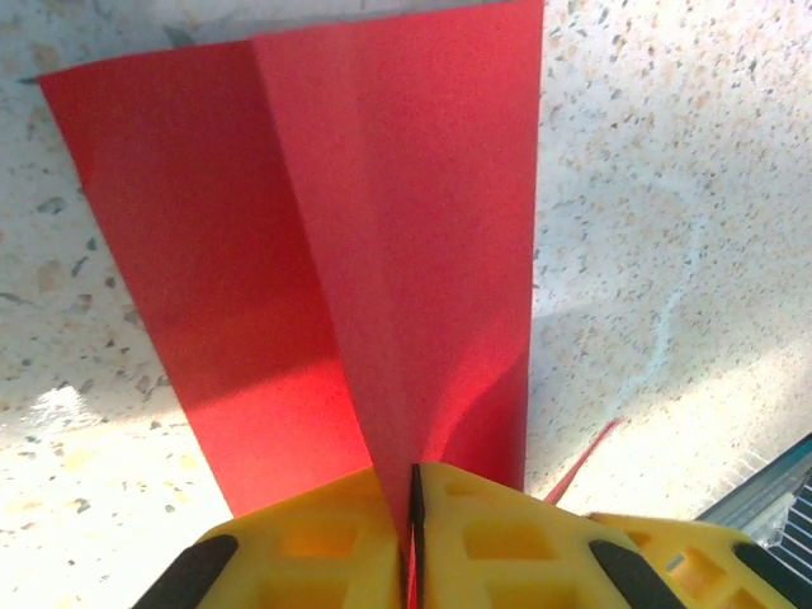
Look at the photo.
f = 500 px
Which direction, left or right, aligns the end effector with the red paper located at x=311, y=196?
Left
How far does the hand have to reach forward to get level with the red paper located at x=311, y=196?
0.024 metres
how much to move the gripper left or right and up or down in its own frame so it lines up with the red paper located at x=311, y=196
0.019 metres left and 0.049 metres up
